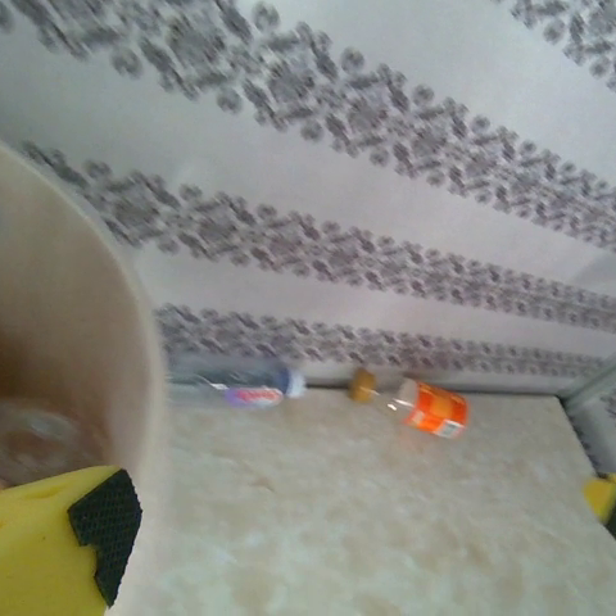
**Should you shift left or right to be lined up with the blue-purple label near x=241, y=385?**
left

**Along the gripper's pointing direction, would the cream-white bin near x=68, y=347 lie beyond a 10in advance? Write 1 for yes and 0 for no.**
0

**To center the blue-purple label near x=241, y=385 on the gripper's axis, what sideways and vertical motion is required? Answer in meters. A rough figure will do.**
0.14m to the left, then 0.22m down

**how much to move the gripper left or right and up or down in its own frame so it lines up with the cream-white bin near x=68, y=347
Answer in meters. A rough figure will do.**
0.15m to the left, then 0.05m down

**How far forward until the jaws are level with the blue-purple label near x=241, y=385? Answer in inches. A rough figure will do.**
approximately 14in

